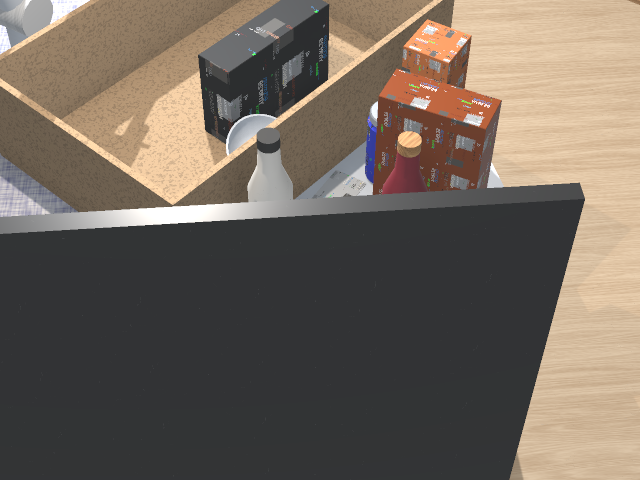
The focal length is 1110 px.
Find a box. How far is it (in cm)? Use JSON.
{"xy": [265, 64], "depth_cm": 165.2}
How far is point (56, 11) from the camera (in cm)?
193.9
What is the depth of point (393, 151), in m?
1.503
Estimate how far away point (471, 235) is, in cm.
100.6
